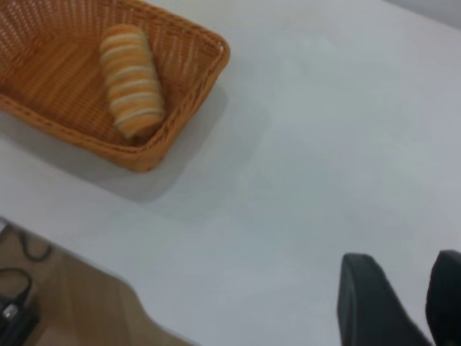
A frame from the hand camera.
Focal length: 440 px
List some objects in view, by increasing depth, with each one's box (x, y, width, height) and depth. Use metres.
- bread loaf: [100, 25, 65, 114], 0.503 m
- brown wicker basket: [0, 0, 230, 172], 0.567 m

